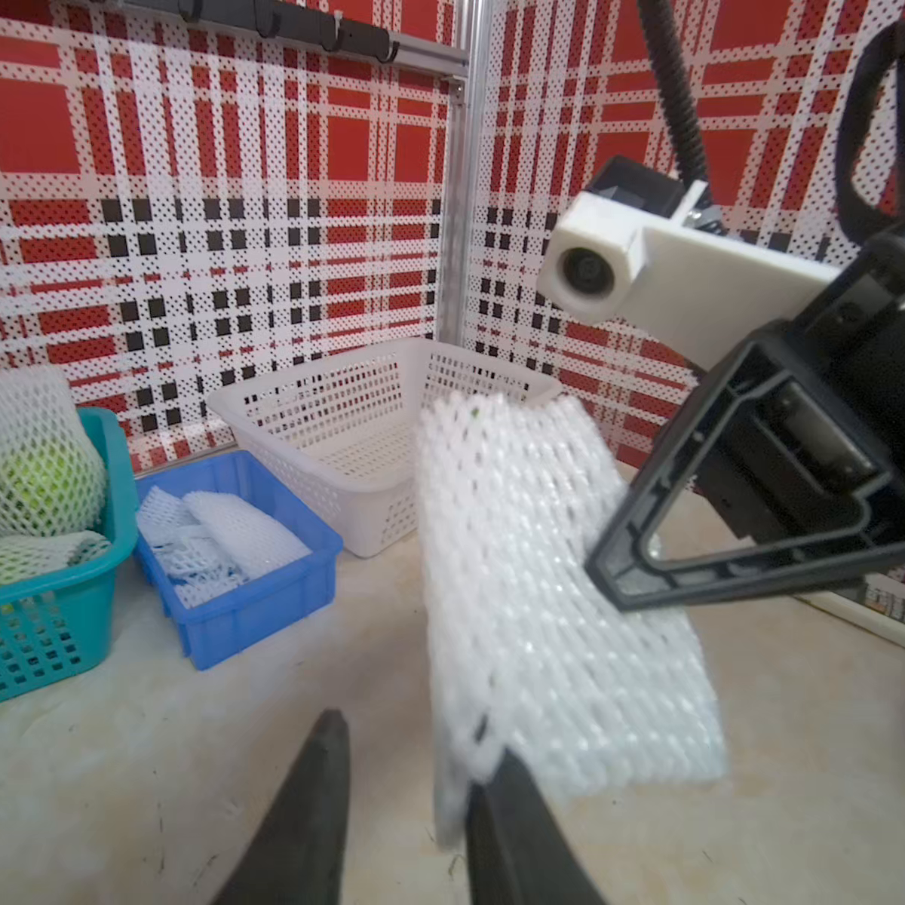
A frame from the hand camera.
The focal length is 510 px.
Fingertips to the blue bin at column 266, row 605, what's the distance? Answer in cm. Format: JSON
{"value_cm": 31.8}
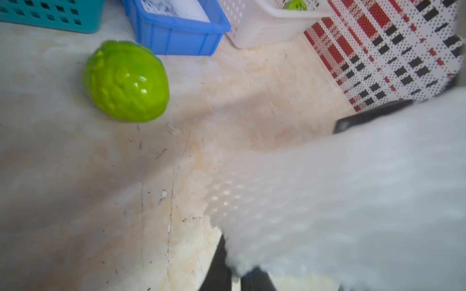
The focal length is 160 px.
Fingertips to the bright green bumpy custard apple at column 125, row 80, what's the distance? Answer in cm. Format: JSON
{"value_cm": 14.8}
